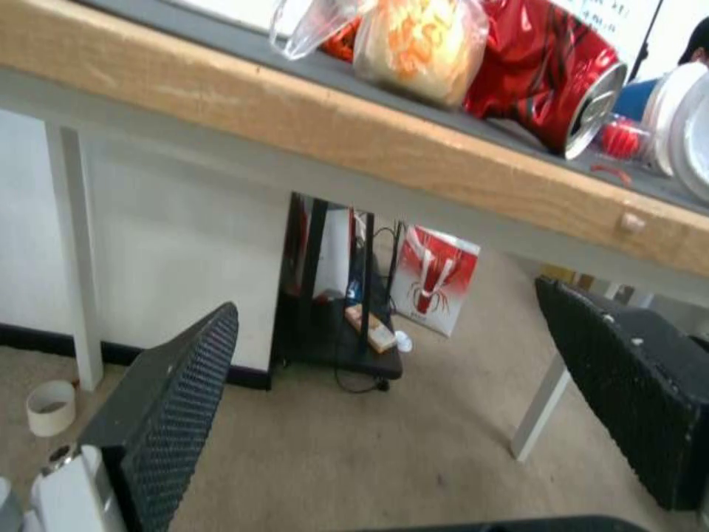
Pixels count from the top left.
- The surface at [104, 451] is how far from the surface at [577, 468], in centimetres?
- 138 cm
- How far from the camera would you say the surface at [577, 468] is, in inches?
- 45 in
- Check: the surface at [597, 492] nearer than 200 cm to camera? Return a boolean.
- true
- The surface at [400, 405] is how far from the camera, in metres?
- 1.13 m
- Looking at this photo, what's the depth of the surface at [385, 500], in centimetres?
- 88 cm
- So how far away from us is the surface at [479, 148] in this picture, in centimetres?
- 17 cm
